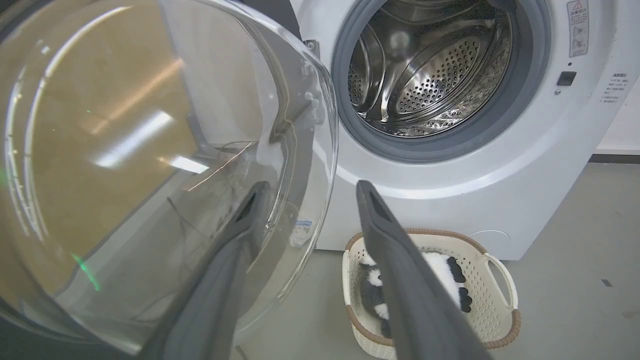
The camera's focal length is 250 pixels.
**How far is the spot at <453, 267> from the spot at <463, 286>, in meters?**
0.039

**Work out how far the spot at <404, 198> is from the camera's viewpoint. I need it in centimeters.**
53.4

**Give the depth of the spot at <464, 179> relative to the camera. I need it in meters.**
0.504

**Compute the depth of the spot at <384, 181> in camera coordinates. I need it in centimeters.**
53.5

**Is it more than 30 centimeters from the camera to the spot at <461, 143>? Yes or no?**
Yes.

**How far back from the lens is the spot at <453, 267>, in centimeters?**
50.8

